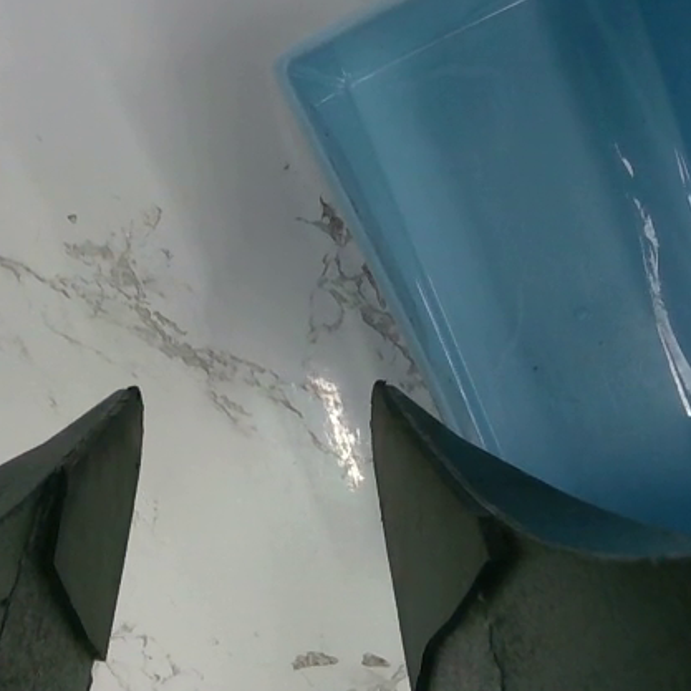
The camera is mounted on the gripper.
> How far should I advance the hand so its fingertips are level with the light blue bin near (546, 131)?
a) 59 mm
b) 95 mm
a
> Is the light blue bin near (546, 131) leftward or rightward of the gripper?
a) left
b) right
b
